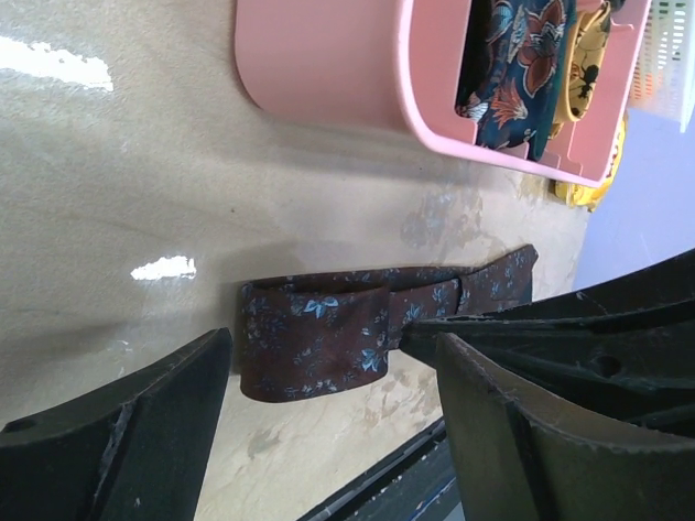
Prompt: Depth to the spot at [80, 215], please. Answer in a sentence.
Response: From the lens, the spot at [80, 215] is about 13.5 centimeters away.

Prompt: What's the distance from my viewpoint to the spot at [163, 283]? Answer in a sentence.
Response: The depth of the spot at [163, 283] is 16.2 centimeters.

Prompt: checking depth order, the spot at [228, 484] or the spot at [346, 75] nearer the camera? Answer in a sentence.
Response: When the spot at [228, 484] and the spot at [346, 75] are compared by distance to the camera, the closer is the spot at [346, 75].

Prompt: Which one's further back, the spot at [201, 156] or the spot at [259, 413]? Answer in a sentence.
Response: Between the spot at [201, 156] and the spot at [259, 413], the greater distance from the camera belongs to the spot at [259, 413].

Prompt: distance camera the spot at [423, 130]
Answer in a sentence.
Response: The estimated depth of the spot at [423, 130] from the camera is 11.9 centimeters.

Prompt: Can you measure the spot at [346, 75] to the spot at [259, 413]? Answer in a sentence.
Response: Going straight from the spot at [346, 75] to the spot at [259, 413] covers 16.8 centimeters.

